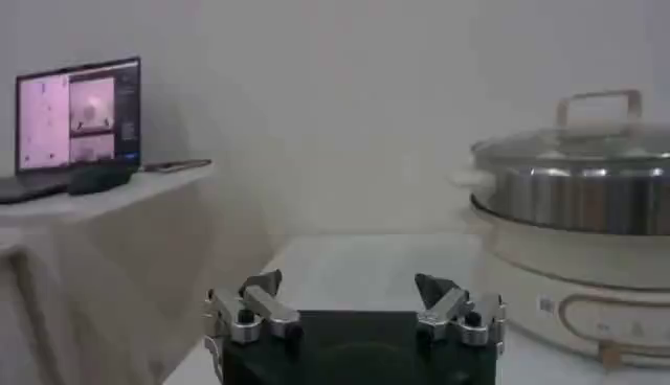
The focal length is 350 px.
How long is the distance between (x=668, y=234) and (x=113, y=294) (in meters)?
1.310

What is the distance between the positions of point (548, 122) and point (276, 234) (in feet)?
2.205

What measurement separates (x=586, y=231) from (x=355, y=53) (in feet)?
1.918

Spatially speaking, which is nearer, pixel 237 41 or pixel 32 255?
pixel 237 41

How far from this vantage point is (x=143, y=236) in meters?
1.012

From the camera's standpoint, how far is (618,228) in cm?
31.9

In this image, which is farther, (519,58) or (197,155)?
(197,155)

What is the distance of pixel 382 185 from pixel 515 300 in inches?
17.21

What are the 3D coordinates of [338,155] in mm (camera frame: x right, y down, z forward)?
(14, -89, 824)

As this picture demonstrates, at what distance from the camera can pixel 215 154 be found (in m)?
0.895

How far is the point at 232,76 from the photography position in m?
0.836

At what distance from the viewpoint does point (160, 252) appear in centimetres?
101.2

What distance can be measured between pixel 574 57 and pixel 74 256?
1.444 metres

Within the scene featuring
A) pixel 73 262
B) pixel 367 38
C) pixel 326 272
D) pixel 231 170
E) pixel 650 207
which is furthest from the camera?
pixel 73 262

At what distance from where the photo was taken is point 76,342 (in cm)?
120.9

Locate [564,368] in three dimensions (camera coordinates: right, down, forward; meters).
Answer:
(0.251, 0.191, 0.371)

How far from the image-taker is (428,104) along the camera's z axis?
751mm

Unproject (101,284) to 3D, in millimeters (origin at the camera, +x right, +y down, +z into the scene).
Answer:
(-747, 294, 1104)

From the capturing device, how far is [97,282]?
3.632 feet

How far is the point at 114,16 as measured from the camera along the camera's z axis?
86.9 centimetres

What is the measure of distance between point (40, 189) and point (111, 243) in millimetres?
549

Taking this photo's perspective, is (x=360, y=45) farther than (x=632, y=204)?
Yes

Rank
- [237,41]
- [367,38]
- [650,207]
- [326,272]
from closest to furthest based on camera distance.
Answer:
1. [650,207]
2. [326,272]
3. [367,38]
4. [237,41]
